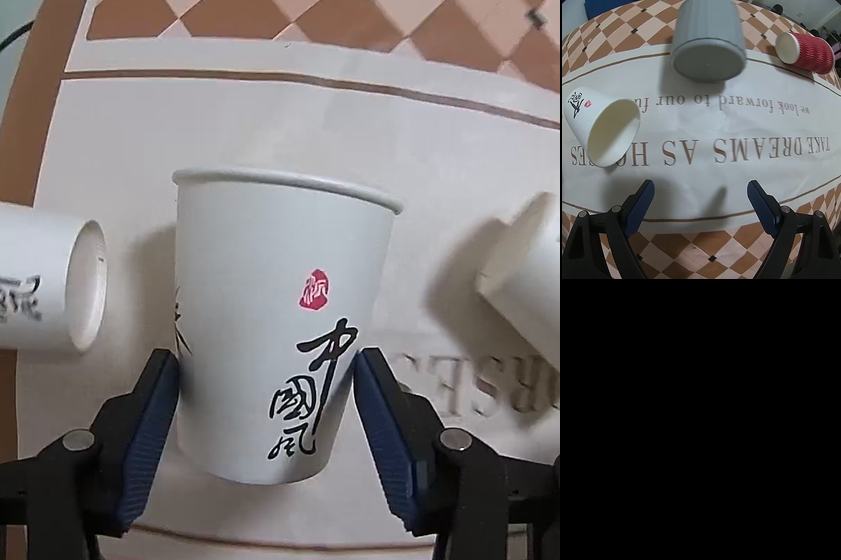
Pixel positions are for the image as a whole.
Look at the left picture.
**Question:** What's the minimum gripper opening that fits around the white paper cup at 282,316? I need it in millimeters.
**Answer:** About 53 millimeters across.

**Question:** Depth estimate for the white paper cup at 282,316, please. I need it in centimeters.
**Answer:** Looks like 10.2 centimeters.

